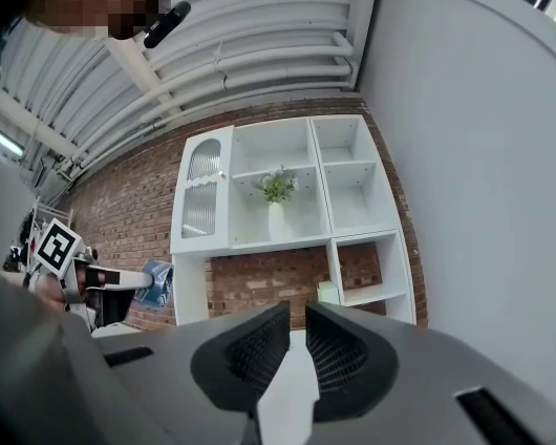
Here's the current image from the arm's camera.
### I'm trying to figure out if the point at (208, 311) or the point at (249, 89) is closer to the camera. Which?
point at (208, 311)

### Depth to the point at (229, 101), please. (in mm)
1281

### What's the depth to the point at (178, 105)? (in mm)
1168

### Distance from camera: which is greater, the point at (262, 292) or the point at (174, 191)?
point at (174, 191)

